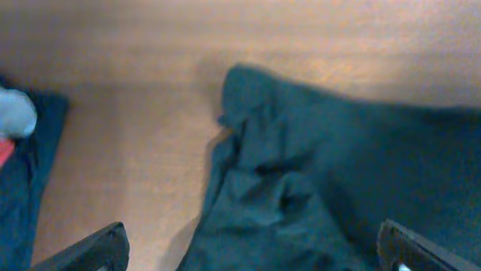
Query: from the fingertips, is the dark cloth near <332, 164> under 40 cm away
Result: yep
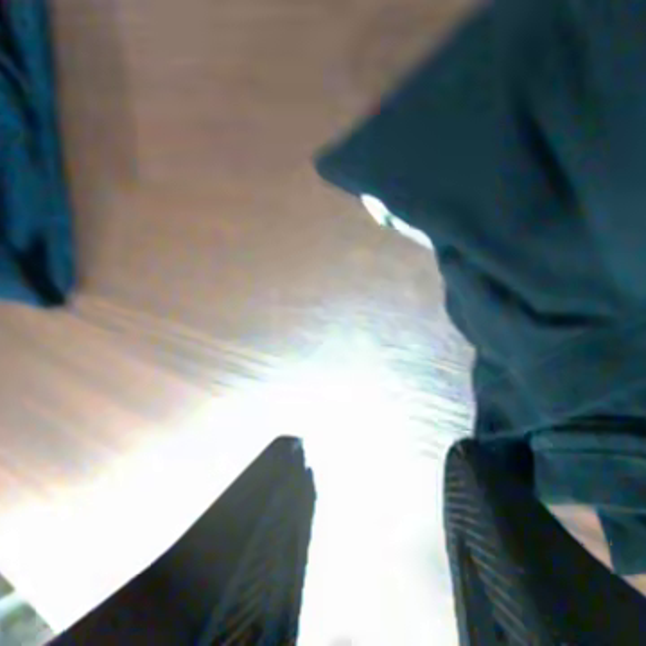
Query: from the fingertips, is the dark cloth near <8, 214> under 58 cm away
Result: yep
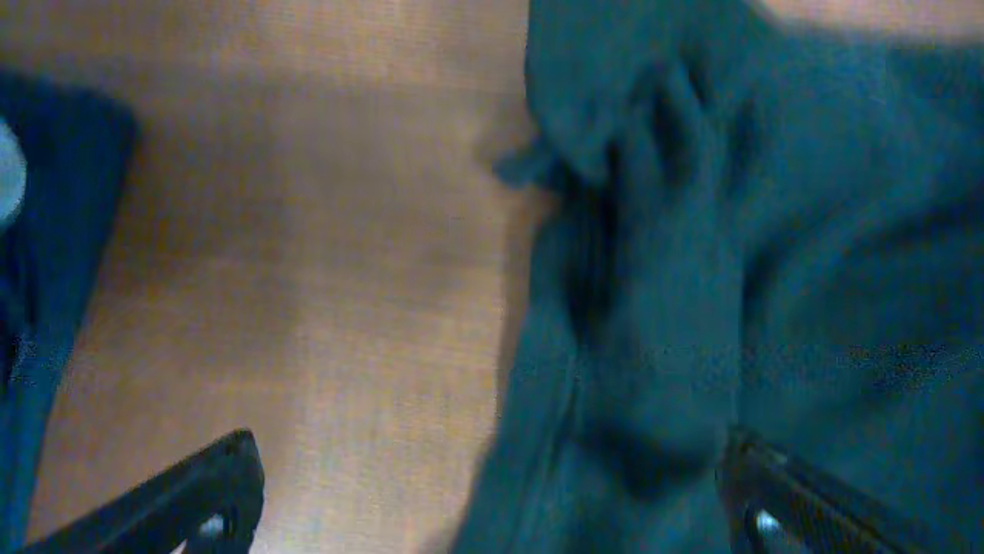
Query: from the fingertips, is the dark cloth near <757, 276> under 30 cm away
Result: yep
